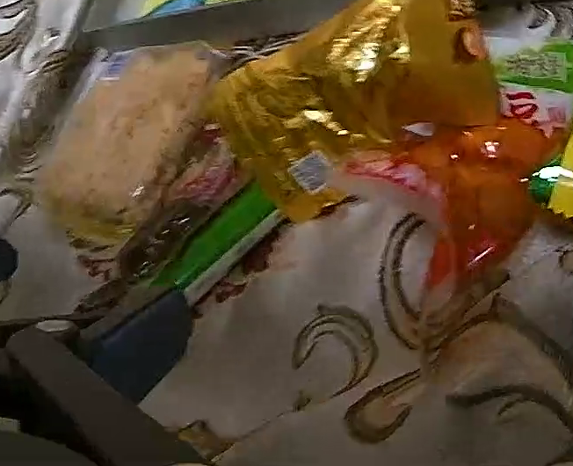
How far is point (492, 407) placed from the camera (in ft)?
0.469

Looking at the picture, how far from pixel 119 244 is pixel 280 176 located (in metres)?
0.089

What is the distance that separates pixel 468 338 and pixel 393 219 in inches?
3.10

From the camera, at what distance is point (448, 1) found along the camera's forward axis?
187 millimetres

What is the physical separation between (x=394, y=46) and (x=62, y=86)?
10.37 inches

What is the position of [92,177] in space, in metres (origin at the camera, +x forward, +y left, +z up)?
(0.296, 0.090, 0.024)

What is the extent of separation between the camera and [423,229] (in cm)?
22.0

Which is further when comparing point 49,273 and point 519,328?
point 49,273

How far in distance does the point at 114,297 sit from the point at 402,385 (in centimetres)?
13.7

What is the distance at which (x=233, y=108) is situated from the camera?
0.742 ft

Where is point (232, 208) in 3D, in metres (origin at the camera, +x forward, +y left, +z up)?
(0.253, 0.021, 0.009)

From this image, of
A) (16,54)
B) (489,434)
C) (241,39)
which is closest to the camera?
(489,434)

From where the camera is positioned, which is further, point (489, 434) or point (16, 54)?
point (16, 54)

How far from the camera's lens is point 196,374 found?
233 mm

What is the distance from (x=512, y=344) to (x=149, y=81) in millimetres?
233

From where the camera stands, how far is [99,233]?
0.947ft

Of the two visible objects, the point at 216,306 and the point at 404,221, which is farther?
the point at 216,306

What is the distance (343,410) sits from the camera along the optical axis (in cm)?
17.3

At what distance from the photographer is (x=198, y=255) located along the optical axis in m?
0.246

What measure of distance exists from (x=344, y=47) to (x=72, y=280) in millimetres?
162

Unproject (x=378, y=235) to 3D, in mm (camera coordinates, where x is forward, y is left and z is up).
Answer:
(228, -32, -1)

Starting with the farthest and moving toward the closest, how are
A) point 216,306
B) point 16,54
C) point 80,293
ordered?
1. point 16,54
2. point 80,293
3. point 216,306

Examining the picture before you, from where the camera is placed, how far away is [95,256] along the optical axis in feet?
0.935
